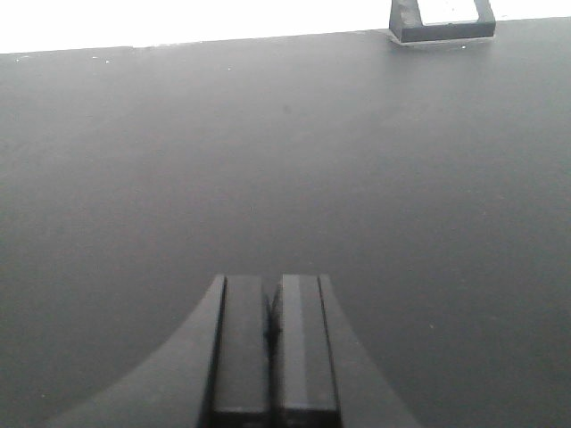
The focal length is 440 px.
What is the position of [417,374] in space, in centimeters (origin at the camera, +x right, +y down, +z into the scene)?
(7.6, 9.7, 23.9)

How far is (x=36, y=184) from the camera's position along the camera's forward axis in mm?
433

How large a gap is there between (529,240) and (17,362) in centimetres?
35.3

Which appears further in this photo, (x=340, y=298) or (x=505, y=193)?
(x=505, y=193)

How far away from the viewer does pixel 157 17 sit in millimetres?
803

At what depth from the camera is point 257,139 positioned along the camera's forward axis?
0.49m

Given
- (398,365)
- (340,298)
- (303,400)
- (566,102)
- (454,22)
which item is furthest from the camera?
(454,22)

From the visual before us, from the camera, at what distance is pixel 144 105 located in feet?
1.93

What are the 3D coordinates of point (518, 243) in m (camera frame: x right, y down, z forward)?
(0.176, 0.036, 0.321)

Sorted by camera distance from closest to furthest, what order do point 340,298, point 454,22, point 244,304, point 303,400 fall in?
point 303,400 → point 244,304 → point 340,298 → point 454,22

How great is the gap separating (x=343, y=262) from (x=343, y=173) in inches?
4.92

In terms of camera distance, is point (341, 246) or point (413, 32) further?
point (413, 32)

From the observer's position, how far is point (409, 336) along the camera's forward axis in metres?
0.26

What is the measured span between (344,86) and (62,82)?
1.407ft

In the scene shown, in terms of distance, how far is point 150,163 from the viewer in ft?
1.50

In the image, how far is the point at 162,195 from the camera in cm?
40.5

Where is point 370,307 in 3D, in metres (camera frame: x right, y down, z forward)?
(0.060, 0.071, 0.279)

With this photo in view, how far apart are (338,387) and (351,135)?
422 millimetres

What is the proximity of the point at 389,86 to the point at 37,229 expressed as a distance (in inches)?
17.60

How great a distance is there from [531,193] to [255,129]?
0.933 feet

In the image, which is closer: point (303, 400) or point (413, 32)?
point (303, 400)

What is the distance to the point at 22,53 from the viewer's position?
82.3cm

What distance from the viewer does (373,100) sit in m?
0.55
